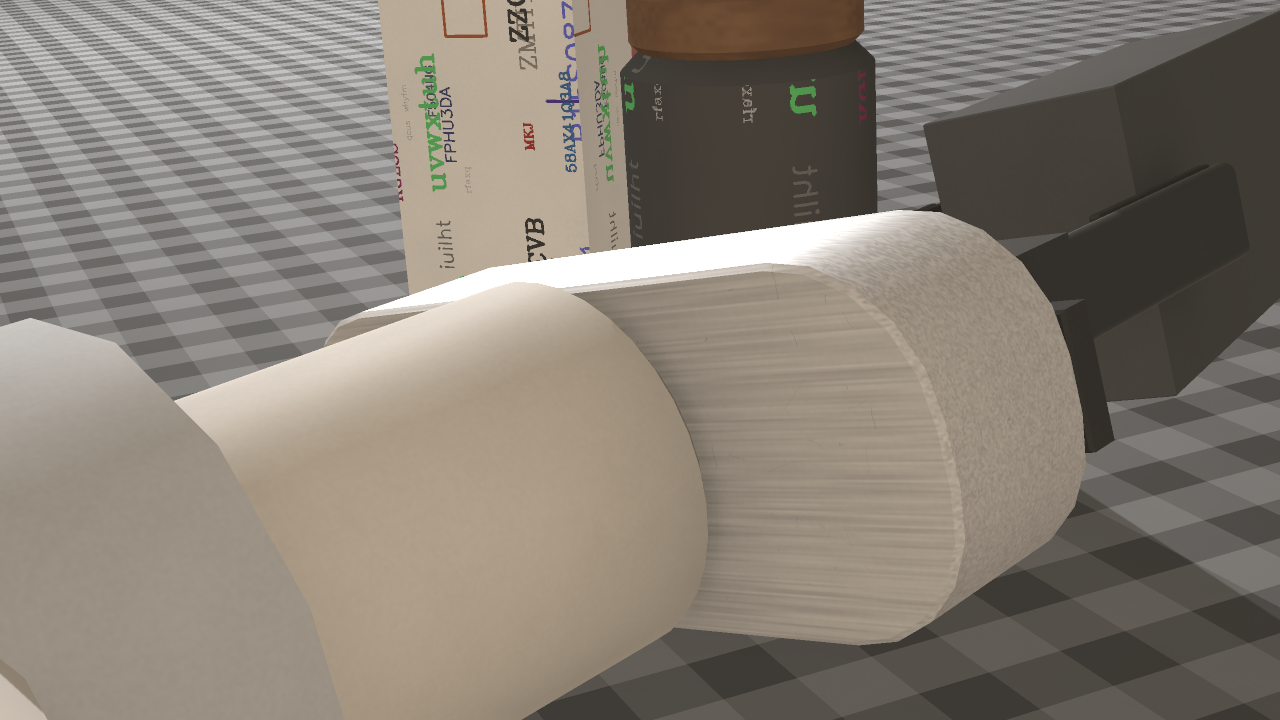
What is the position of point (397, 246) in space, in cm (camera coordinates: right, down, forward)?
(-10.9, -5.1, 75.9)

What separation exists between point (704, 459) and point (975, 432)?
0.041m

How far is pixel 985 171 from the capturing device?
31.6 centimetres

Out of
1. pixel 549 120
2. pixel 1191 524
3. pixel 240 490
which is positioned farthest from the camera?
pixel 549 120

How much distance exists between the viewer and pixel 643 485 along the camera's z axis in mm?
216

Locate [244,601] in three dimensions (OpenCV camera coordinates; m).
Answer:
(-0.038, 0.023, 0.163)

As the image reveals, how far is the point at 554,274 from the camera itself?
0.842 feet

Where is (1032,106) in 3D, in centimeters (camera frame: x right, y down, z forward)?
(7.1, -4.6, 30.7)

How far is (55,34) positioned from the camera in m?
1.644

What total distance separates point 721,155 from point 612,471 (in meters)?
0.177

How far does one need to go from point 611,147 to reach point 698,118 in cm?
10.2

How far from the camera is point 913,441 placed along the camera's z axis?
200 millimetres

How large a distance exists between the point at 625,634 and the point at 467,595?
32 millimetres

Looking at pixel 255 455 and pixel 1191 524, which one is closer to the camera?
pixel 255 455

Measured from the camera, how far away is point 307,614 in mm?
166

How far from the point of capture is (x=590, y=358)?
220 mm

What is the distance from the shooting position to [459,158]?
1.558 ft

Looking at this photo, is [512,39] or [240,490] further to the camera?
[512,39]

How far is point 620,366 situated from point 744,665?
17.1 cm

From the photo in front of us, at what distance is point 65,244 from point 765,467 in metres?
0.653

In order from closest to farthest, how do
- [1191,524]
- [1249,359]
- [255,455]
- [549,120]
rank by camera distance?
[255,455]
[1191,524]
[549,120]
[1249,359]

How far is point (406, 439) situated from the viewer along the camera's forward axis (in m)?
0.199
